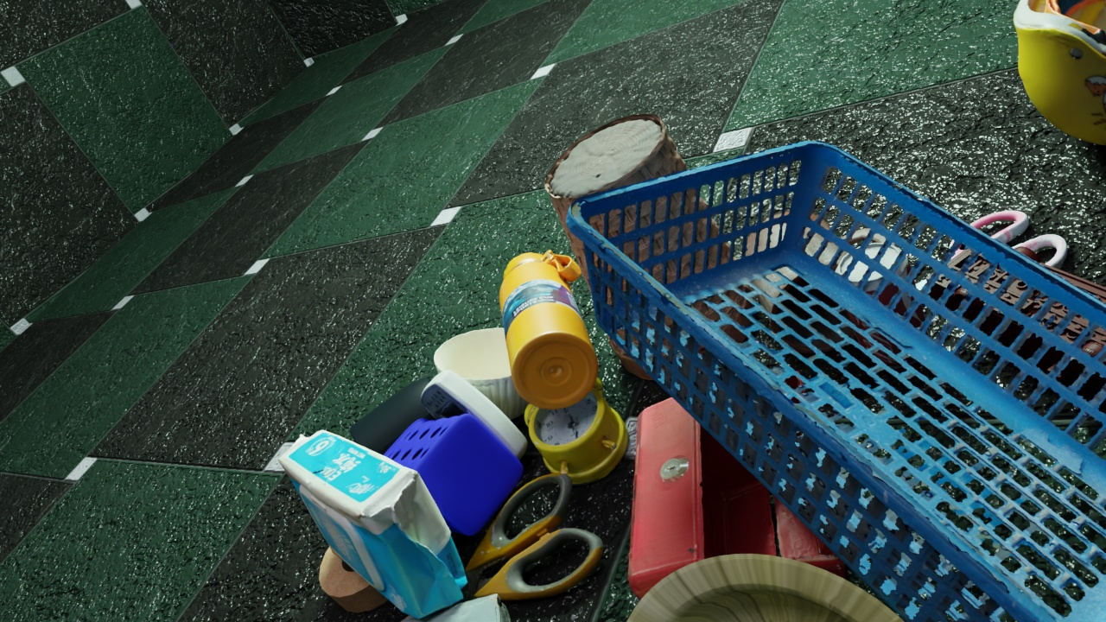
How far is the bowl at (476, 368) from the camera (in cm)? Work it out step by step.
Opposite edges: (483, 329), (511, 419)
True size parallel to the image plane ≈ 9.8 cm
Size in pixels = √((511 − 483)² + (419 − 329)²) = 94 px
Focal length ≈ 790 px
Distance from the camera = focal length × true size ÷ size in pixels = 790 × 9.8 ÷ 94 = 82.4 cm
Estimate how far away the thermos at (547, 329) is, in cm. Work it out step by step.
Opposite edges: (532, 252), (560, 409)
True size parallel to the image plane ≈ 15.6 cm
Size in pixels = √((560 − 532)² + (409 − 252)²) = 159 px
Distance from the camera = focal length × true size ÷ size in pixels = 790 × 15.6 ÷ 159 = 77.5 cm
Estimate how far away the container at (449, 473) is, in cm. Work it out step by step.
Opposite edges: (410, 424), (496, 511)
True size parallel to the image plane ≈ 11.0 cm
Size in pixels = √((496 − 410)² + (511 − 424)²) = 122 px
Distance from the camera = focal length × true size ÷ size in pixels = 790 × 11.0 ÷ 122 = 71.2 cm
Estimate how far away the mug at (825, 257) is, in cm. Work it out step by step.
Opposite edges: (749, 234), (899, 351)
True size parallel to the image plane ≈ 16.8 cm
Size in pixels = √((899 − 749)² + (351 − 234)²) = 190 px
Distance from the camera = focal length × true size ÷ size in pixels = 790 × 16.8 ÷ 190 = 69.9 cm
